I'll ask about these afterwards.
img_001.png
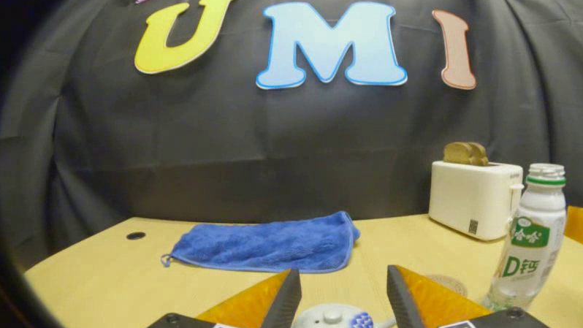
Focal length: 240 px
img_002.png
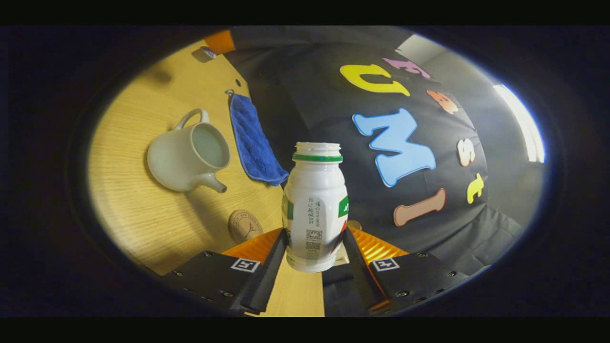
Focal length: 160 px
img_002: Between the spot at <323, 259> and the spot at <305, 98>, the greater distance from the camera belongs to the spot at <305, 98>.
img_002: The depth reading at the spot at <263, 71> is 22.0 in.
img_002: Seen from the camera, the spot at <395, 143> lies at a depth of 20.5 in.
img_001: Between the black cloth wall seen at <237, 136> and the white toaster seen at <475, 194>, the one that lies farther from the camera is the black cloth wall.
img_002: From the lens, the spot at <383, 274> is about 2.4 in away.
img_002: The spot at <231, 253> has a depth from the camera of 3.7 in.
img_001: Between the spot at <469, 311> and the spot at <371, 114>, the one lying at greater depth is the spot at <371, 114>.
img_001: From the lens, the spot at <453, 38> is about 19.1 in away.
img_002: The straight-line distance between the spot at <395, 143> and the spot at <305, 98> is 17.4 in.
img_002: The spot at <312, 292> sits 13.2 in from the camera.
